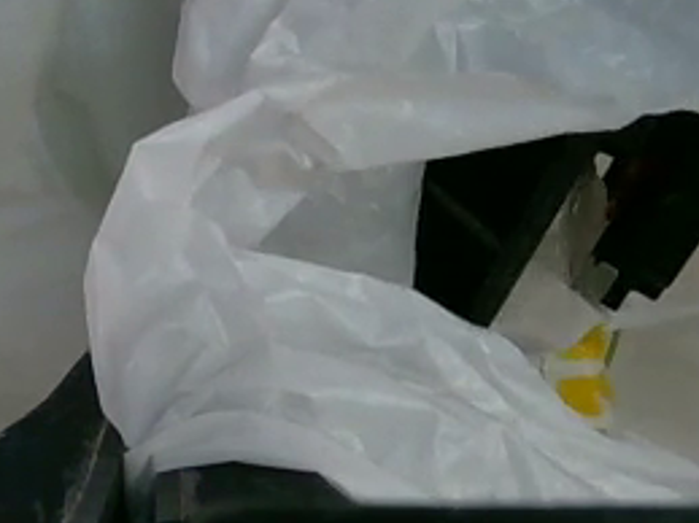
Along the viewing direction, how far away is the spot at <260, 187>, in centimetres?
13.2 cm
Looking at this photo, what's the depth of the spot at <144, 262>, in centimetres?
11.1 cm
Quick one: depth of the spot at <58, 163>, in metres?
0.186 m
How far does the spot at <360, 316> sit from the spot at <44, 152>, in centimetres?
8.8 cm
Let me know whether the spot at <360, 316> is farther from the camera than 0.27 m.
No
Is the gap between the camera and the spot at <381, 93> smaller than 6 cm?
No
